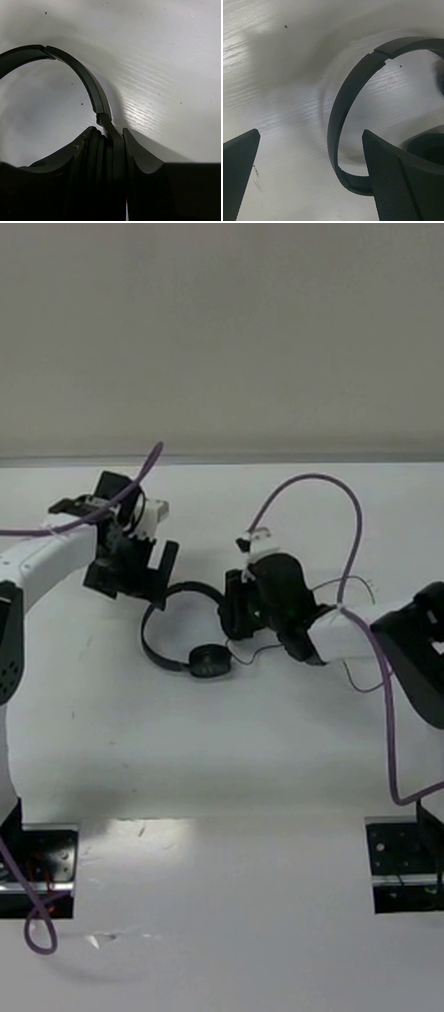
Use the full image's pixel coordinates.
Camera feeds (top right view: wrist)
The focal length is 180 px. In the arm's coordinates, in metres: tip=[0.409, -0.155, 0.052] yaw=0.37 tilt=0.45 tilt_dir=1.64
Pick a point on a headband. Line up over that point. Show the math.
Headband: pixel (341, 108)
Spot straight below the gripper: (305, 111)
Gap right in the image: about 0.024 m
Gap up in the image: about 0.022 m
Image right, in the arm's axes = (cos(yaw), sin(yaw)) = (cos(0.37), sin(0.37)) = (0.932, 0.362)
Image up, in the arm's axes = (-sin(yaw), cos(yaw)) = (-0.362, 0.932)
Move = gap right * image right + gap up * image up = 0.024 * (0.932, 0.362) + 0.022 * (-0.362, 0.932) = (0.014, 0.029) m
Target = tip + move = (0.409, -0.155) + (0.014, 0.029) = (0.423, -0.126) m
Distance to move = sqrt(0.014^2 + 0.029^2) = 0.032 m
Lined up before moving (within 0.02 m)? 0.032 >= 0.02, so no
